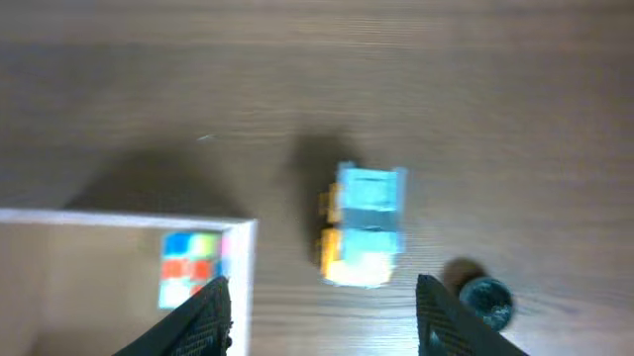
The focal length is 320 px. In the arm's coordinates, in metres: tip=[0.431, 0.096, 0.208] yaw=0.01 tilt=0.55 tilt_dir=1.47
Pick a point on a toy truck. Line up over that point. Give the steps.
Toy truck: pixel (360, 243)
Going straight down, the gripper lands at: (300, 239)
Error right in the image ≈ 0.044 m
Error up in the image ≈ 0.003 m
Image right, in the arm's axes = (cos(yaw), sin(yaw)) = (cos(0.01), sin(0.01)) = (1.000, 0.010)
Image up, in the arm's axes = (-sin(yaw), cos(yaw)) = (-0.010, 1.000)
Move = error right × image right + error up × image up = 0.044 × (1.000, 0.010) + 0.003 × (-0.010, 1.000) = (0.044, 0.003) m
Target = tip + move = (0.431, 0.096) + (0.044, 0.003) = (0.475, 0.099) m
Length of the move = √(0.044² + 0.003²) = 0.044 m
Lined up already (within 0.02 m)? 0.044 ≥ 0.02, so no
